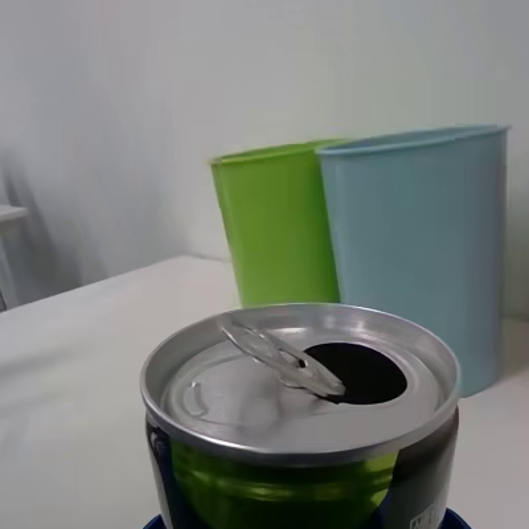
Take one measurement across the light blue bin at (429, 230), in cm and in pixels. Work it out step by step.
True size ≈ 14.2 cm
Edges: (336, 260), (503, 260)
Size in pixels = 503 − 336 = 167 px
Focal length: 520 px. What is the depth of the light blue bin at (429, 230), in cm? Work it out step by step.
Distance = focal length × true size / size in pixels = 520 × 14.2 / 167 = 44.2 cm
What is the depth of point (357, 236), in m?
0.43
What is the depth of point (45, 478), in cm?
44.0
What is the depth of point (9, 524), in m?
0.39
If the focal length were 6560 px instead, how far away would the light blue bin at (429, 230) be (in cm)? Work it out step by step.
Distance = focal length × true size / size in pixels = 6560 × 14.2 / 167 = 557.8 cm
